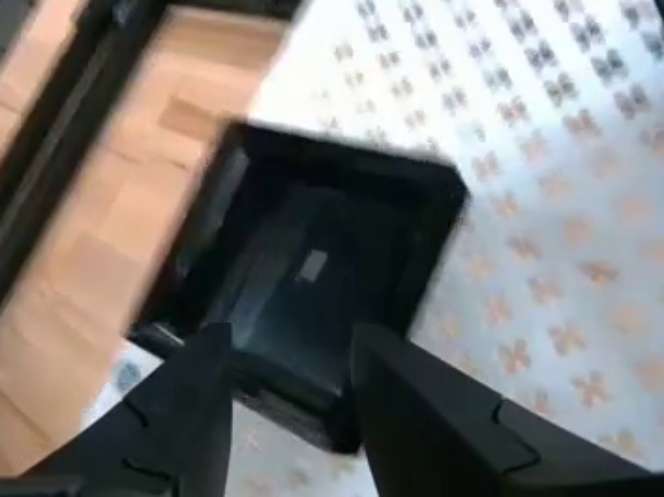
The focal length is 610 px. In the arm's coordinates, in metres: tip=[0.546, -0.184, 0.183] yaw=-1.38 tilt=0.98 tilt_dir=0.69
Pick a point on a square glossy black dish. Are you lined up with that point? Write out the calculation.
Square glossy black dish: pixel (316, 286)
Going straight down, the gripper lands at: (397, 388)
Error right in the picture ≈ -0.007 m
Error up in the picture ≈ 0.020 m
Picture right, in the arm's axes = (cos(yaw), sin(yaw)) = (cos(-1.38), sin(-1.38)) = (0.190, -0.982)
Picture up, in the arm's axes = (-sin(yaw), cos(yaw)) = (0.982, 0.190)
Move = error right · picture right + error up · picture up = -0.007 · (0.190, -0.982) + 0.020 · (0.982, 0.190) = (0.018, 0.011) m
Target = tip + move = (0.546, -0.184) + (0.018, 0.011) = (0.564, -0.173) m
Length of the move = √(0.018² + 0.011²) = 0.021 m
Lined up (within 0.02 m)? 0.021 ≥ 0.02, so no
